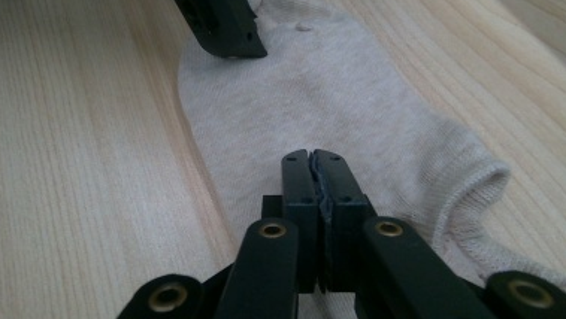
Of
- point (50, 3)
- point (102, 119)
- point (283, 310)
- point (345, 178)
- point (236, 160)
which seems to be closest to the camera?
point (283, 310)

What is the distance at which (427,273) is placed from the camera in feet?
0.172

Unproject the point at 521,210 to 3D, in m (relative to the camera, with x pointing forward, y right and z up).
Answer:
(0.111, 0.082, -0.018)

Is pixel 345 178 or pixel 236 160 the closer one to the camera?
pixel 345 178

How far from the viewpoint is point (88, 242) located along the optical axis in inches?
4.35

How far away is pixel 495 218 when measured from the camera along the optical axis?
110mm

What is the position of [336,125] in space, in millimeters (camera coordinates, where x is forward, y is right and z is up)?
(107, 18, 11)

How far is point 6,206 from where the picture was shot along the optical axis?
116mm

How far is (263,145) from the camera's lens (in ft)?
0.348

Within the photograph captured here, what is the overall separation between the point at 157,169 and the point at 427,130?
0.311 ft

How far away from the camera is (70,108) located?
130 mm

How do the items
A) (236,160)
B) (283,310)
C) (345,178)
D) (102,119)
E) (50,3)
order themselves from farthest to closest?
(50,3) > (102,119) > (236,160) > (345,178) > (283,310)

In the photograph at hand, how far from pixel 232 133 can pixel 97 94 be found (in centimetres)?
6.7

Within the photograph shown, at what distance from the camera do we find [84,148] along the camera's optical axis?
0.405ft

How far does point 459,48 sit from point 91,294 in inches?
6.58

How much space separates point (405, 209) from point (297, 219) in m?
0.044

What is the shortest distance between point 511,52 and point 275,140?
11.0 cm

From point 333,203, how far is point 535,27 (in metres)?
0.140

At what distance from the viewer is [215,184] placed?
0.110m

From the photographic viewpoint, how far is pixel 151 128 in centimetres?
12.6

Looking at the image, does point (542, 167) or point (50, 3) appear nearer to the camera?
point (542, 167)

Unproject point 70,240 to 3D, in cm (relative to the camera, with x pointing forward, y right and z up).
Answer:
(11.1, -7.3, -2.8)

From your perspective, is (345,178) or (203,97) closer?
(345,178)
